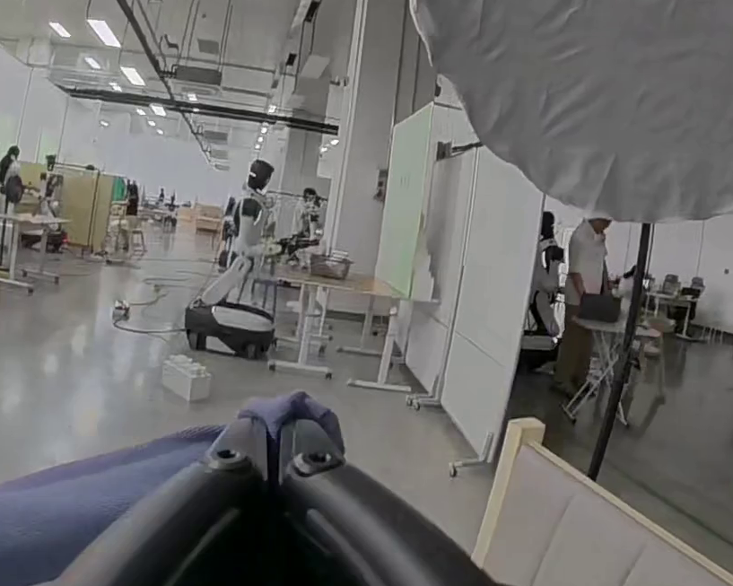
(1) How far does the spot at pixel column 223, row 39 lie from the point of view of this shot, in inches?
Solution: 259.0 inches
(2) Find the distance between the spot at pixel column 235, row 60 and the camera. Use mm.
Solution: 6700 millimetres
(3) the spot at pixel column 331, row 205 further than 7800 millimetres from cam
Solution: no
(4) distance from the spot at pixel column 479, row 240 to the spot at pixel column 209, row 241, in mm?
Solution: 4410 millimetres
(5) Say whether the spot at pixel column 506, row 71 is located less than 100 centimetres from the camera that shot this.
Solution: yes
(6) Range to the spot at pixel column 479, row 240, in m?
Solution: 3.067 metres
